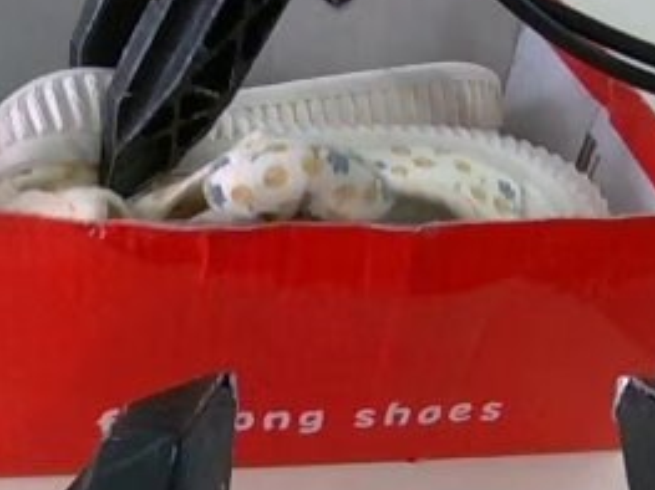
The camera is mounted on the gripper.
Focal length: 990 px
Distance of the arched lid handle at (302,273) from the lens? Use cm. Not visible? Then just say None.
None

Can the camera see the box right now? Write 1 for yes and 0 for no.
1

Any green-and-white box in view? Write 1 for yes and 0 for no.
0

